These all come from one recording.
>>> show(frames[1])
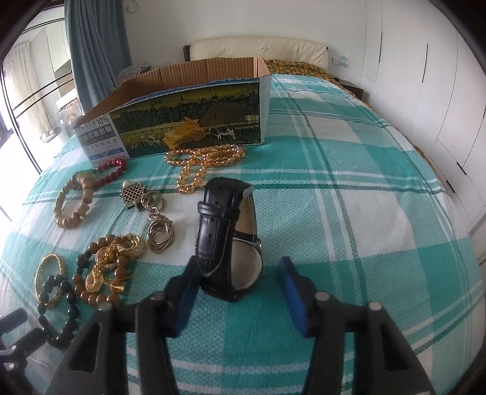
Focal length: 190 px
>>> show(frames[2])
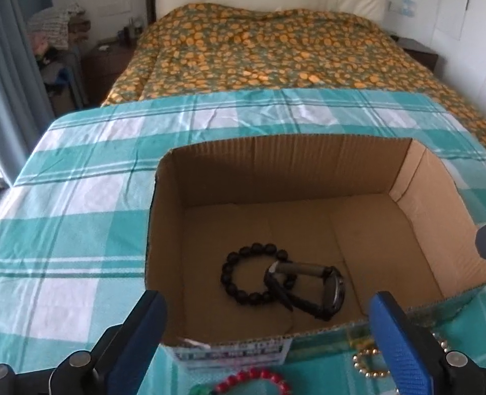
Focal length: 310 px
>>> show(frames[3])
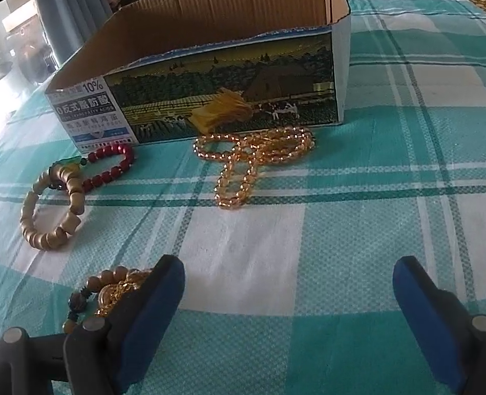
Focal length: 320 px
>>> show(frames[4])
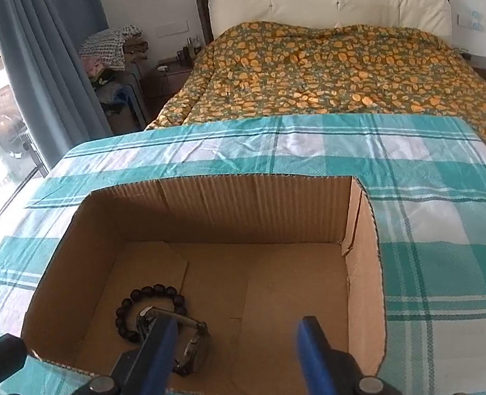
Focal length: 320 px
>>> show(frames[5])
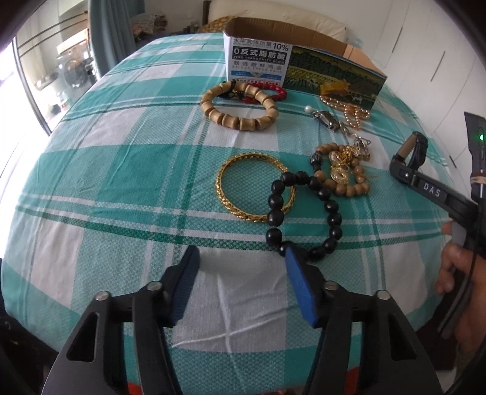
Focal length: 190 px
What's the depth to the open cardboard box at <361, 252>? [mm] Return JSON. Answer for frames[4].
{"estimate_mm": 267}
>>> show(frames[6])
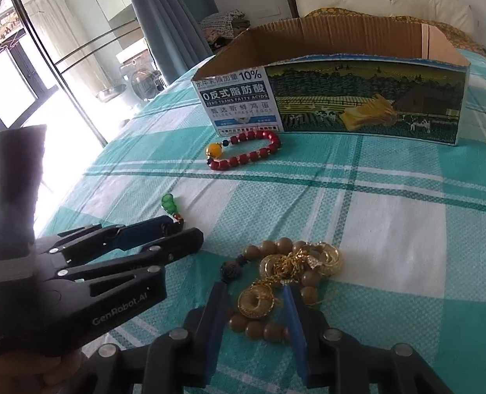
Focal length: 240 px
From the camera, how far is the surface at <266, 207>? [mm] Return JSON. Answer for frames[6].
{"estimate_mm": 189}
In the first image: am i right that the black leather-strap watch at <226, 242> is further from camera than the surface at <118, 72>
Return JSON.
{"estimate": false}
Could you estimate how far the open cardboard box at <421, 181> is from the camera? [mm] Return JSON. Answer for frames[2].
{"estimate_mm": 325}
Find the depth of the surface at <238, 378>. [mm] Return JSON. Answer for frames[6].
{"estimate_mm": 109}
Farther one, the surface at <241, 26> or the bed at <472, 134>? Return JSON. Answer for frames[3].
{"estimate": "surface at <241, 26>"}
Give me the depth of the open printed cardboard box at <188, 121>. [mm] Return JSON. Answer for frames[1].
{"estimate_mm": 193}
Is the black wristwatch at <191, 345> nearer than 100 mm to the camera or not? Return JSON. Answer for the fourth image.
{"estimate": false}
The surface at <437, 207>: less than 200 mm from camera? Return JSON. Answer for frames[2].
{"estimate": false}
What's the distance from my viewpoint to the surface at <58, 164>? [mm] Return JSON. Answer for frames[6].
{"estimate_mm": 2164}
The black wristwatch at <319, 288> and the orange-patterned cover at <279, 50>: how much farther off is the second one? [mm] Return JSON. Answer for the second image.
{"estimate_mm": 1352}
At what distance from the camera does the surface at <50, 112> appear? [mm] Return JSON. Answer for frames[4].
{"estimate_mm": 1482}
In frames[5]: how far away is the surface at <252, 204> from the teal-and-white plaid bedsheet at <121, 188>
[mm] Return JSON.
{"estimate_mm": 118}
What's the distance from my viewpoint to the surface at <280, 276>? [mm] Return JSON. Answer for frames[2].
{"estimate_mm": 290}
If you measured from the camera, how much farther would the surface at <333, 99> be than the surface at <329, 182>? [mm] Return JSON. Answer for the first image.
{"estimate_mm": 169}
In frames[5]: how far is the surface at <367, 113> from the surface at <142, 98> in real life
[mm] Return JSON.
{"estimate_mm": 364}
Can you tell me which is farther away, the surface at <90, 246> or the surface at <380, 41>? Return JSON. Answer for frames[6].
{"estimate": "surface at <380, 41>"}
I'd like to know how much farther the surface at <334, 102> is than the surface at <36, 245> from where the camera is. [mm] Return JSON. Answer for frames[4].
{"estimate_mm": 861}
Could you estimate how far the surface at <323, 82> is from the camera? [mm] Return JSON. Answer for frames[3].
{"estimate_mm": 214}
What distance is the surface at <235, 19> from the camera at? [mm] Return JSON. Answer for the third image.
{"estimate_mm": 360}
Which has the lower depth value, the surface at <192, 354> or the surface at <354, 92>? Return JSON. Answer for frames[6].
{"estimate": "surface at <192, 354>"}
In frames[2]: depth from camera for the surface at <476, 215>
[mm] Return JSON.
{"estimate_mm": 358}
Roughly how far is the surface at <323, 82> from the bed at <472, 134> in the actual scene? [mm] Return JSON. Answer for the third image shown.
{"estimate_mm": 129}
